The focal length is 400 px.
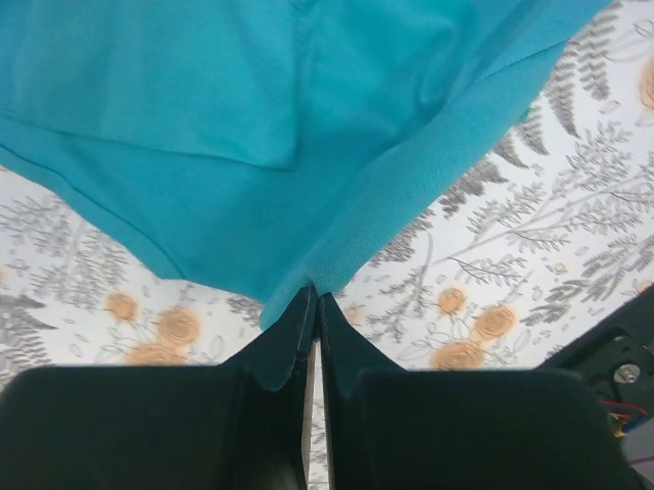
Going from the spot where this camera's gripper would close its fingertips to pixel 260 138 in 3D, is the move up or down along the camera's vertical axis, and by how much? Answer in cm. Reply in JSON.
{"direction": "up", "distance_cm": 7.5}

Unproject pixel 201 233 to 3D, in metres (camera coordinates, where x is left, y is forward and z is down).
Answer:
(0.069, 0.236, -0.009)

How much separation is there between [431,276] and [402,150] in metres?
0.097

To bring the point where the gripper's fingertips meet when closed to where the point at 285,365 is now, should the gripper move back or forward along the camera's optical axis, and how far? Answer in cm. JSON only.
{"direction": "back", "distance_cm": 7.1}

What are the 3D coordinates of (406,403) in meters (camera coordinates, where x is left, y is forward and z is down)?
(-0.007, 0.032, 0.012)

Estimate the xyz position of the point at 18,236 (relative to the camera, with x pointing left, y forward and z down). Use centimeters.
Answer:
(18.1, 23.8, -0.7)

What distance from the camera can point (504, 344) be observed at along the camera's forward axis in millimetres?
292

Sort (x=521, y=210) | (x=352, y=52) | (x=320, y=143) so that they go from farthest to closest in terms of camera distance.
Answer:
(x=521, y=210) → (x=320, y=143) → (x=352, y=52)

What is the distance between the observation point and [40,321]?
268mm

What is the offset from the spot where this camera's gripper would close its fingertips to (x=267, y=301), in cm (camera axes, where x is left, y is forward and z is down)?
(3.1, 10.0, 1.5)

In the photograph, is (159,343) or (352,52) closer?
(352,52)

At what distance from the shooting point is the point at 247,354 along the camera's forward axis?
86 millimetres

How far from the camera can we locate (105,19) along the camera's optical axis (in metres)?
0.179

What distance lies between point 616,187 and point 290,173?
0.194m

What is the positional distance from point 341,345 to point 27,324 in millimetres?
273

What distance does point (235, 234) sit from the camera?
238mm

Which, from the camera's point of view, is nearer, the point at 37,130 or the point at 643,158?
the point at 37,130

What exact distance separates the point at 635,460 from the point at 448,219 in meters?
0.326

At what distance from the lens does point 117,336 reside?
27.7 cm

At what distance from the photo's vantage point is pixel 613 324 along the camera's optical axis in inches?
11.31

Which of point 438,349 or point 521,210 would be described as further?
point 438,349

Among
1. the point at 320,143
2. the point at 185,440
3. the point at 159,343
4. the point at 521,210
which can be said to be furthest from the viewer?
the point at 159,343

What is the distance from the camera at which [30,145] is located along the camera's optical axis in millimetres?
209

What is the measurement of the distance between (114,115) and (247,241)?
0.314 feet

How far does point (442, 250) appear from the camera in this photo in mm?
253

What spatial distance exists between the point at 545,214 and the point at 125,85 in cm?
24.5

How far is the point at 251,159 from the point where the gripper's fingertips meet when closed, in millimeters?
97
